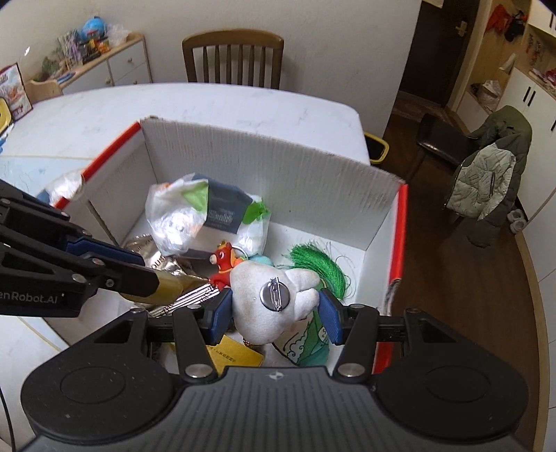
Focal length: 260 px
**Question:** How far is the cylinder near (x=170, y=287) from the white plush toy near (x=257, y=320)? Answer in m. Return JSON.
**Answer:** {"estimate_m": 0.077}

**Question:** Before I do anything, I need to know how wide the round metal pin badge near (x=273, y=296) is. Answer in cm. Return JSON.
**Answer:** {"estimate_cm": 1.7}

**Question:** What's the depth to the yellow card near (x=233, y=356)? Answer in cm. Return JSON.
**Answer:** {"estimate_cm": 17.4}

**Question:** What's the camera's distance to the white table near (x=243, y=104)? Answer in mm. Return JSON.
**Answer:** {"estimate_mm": 464}

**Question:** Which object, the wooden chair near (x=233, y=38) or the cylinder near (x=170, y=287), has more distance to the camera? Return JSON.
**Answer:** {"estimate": "wooden chair"}

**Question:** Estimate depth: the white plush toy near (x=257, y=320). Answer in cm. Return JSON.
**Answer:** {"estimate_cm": 13.2}

